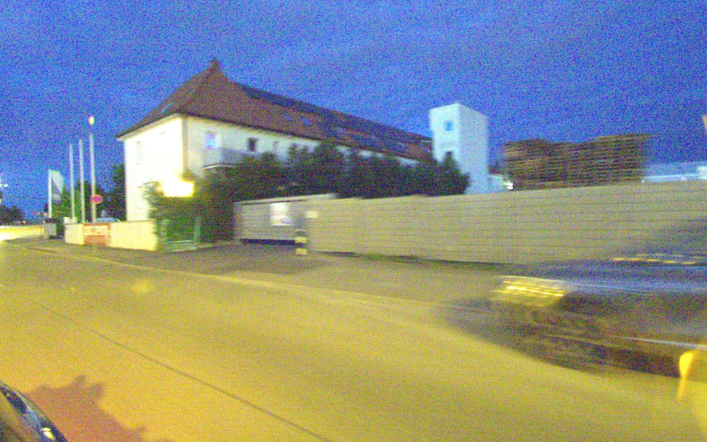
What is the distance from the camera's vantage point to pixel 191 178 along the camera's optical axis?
19.9 m

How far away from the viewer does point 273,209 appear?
19.8 meters

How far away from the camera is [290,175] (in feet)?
82.5

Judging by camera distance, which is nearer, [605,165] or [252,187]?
[605,165]

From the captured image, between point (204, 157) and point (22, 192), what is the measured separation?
5365 centimetres

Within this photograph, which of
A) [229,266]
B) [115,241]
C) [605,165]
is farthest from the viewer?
[115,241]

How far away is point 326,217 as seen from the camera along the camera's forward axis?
14802 mm

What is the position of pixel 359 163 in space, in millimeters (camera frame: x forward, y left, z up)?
(30144, -438, 4274)

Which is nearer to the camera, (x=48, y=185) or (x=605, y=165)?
(x=605, y=165)

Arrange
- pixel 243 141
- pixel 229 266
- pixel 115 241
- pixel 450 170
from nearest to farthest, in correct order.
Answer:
1. pixel 229 266
2. pixel 115 241
3. pixel 243 141
4. pixel 450 170

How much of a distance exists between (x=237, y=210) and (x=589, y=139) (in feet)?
57.6

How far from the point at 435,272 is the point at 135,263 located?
10030mm

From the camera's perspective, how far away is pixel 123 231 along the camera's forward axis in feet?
72.6

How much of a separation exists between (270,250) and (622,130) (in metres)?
14.1

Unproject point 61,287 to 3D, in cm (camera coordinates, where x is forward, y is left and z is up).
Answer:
(795, 605, -134)

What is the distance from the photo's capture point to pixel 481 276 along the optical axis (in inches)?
333

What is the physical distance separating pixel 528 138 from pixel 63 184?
50413 millimetres

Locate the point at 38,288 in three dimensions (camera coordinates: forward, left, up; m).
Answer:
(7.73, 6.34, -1.32)

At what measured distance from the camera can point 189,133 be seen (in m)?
22.7

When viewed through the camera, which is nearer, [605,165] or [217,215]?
[605,165]

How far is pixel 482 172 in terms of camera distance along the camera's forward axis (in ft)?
160

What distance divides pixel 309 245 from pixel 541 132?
1112cm

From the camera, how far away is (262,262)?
40.1 ft
